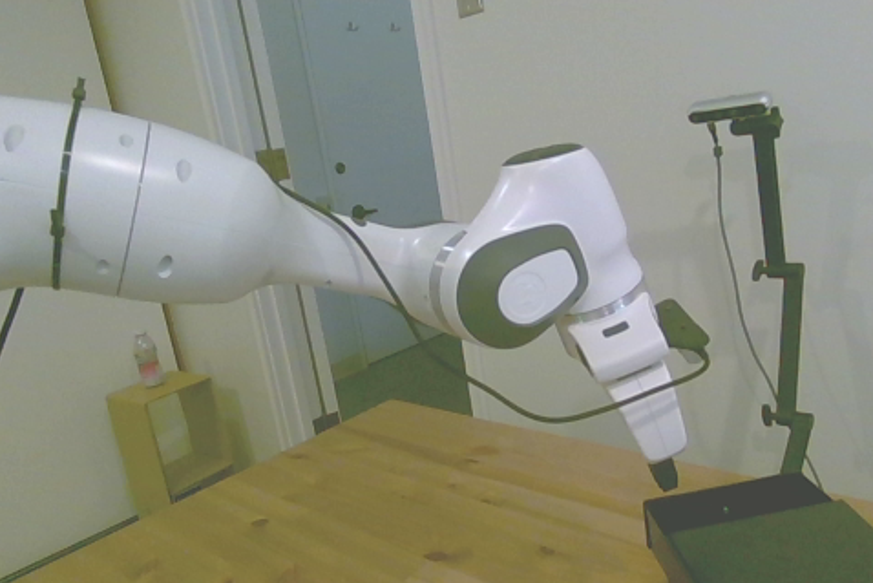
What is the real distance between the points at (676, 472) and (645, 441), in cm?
13.3
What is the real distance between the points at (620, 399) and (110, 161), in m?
0.38
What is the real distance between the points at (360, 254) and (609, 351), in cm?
21.6
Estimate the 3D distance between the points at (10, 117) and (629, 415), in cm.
44.1
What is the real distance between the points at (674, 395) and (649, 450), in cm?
4.9
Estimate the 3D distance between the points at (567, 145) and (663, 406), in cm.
21.8
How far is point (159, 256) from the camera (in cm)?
40.6
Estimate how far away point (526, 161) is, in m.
0.55
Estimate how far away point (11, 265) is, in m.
0.38
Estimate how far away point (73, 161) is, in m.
0.38
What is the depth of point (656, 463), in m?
0.67
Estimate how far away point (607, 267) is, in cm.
57.9
